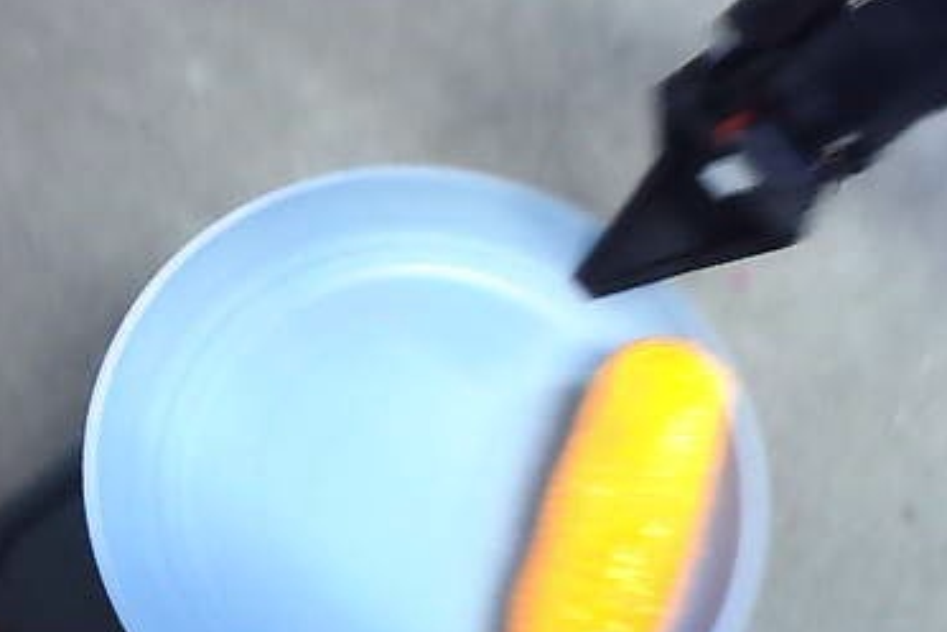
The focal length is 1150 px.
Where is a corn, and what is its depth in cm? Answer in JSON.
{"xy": [617, 549], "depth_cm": 37.1}
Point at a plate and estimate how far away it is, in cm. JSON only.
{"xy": [324, 465], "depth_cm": 39.5}
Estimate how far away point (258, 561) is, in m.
0.379
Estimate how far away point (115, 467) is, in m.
0.357
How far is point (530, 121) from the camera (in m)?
0.587
